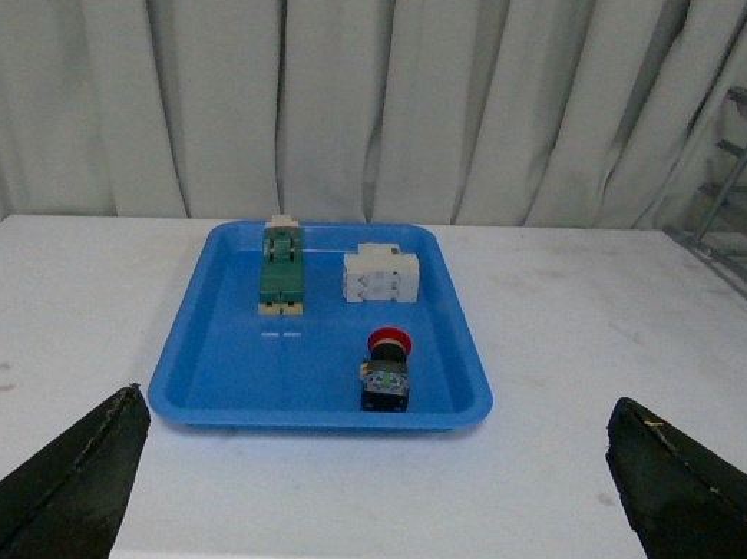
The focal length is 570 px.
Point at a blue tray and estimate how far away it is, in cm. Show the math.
Position in the image: (235, 367)
Opposite edges: (174, 322), (468, 329)
Apparent size = sqrt((468 - 174)**2 + (329 - 322)**2) = 294 px
Physical size ~ 26.1 cm
Depth = focal length * physical size / apparent size = 570 * 26.1 / 294 = 50.6 cm
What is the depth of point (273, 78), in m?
0.641
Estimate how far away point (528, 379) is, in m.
0.502
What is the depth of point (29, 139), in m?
0.692
